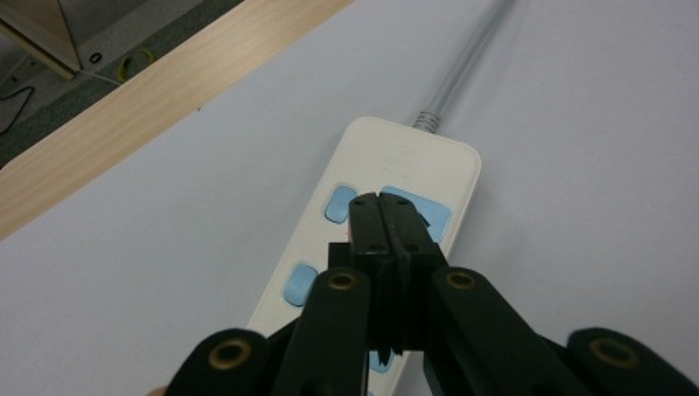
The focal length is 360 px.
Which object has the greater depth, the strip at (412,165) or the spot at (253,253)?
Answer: The spot at (253,253).
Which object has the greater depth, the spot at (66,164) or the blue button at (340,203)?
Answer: The spot at (66,164).
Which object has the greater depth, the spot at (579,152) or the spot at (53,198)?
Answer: The spot at (53,198).
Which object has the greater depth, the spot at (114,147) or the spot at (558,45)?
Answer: The spot at (114,147).
